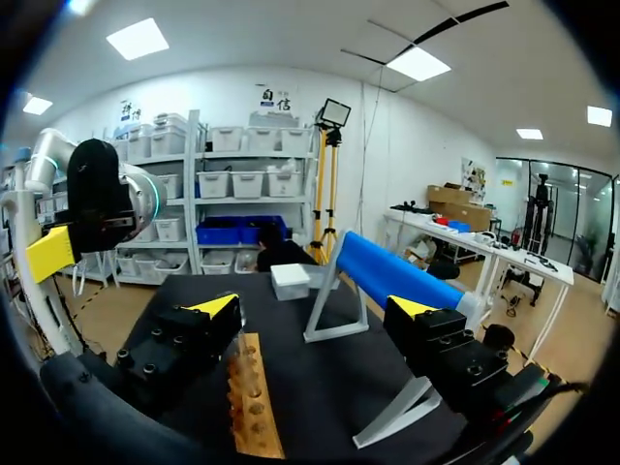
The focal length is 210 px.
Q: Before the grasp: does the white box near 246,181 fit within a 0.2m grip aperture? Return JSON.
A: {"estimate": false}
